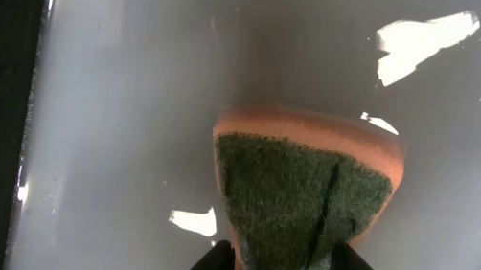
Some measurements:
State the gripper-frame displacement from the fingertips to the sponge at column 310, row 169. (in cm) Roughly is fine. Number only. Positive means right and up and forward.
(1, 3, 0)
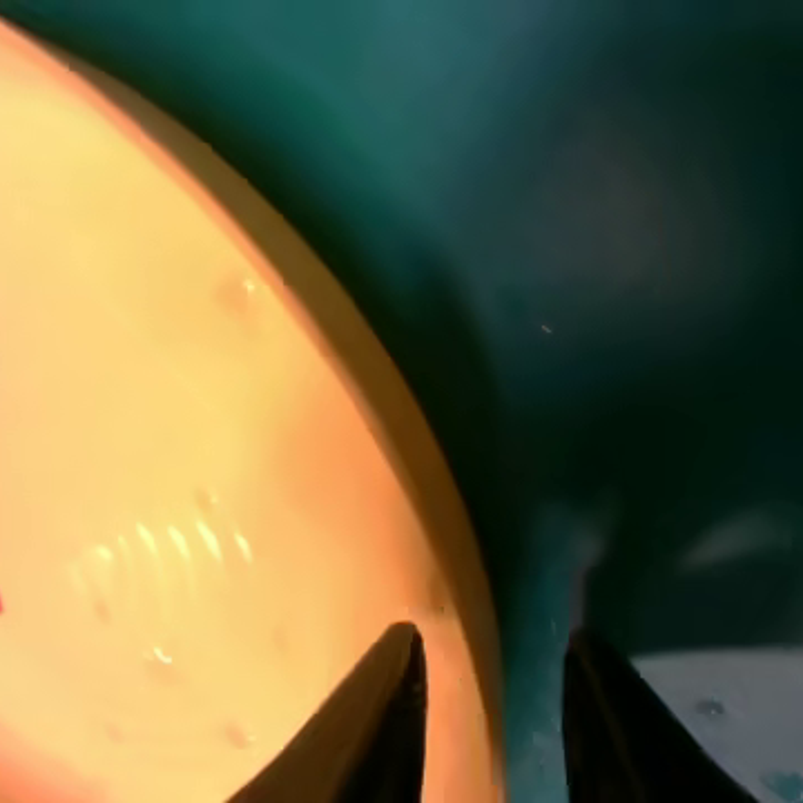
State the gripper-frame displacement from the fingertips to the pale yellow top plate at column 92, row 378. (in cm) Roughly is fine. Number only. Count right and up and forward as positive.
(-6, 3, 3)
